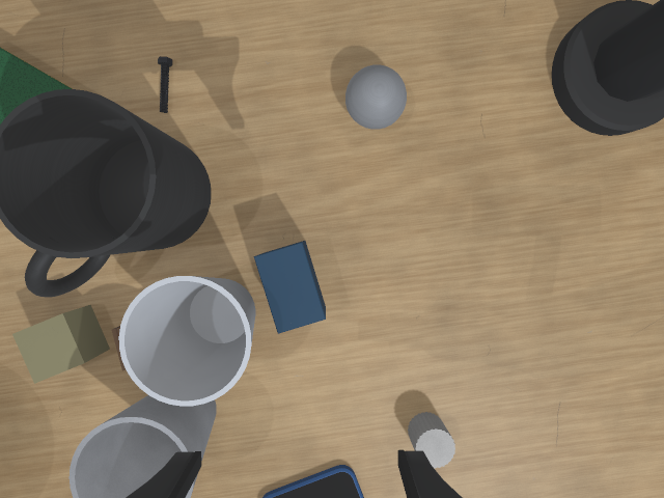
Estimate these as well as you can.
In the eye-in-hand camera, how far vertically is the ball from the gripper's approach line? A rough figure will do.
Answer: Up by 152 mm
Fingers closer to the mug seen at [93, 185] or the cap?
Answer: The cap
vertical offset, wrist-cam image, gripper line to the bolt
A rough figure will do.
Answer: Up by 171 mm
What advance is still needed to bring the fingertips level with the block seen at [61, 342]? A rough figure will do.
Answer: 157 mm
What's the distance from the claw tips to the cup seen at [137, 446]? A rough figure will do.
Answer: 212 mm
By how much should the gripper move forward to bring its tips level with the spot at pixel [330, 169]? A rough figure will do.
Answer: 199 mm
